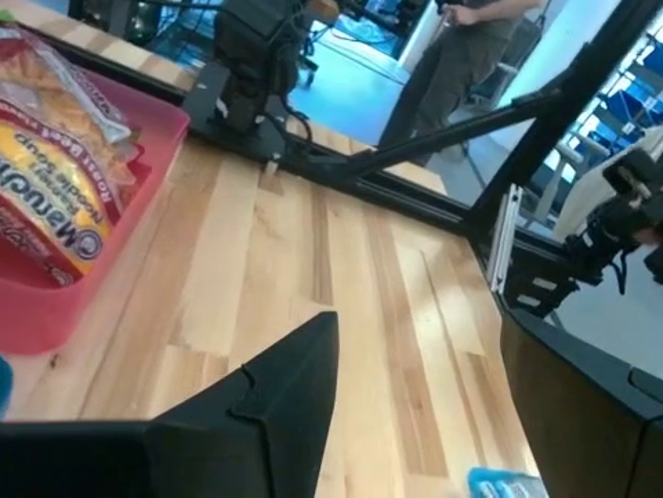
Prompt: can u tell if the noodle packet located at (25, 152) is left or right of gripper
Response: Left

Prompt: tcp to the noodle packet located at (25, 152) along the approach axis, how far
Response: 175 mm

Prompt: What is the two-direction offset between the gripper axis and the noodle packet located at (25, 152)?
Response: 230 mm to the left, then 21 mm up

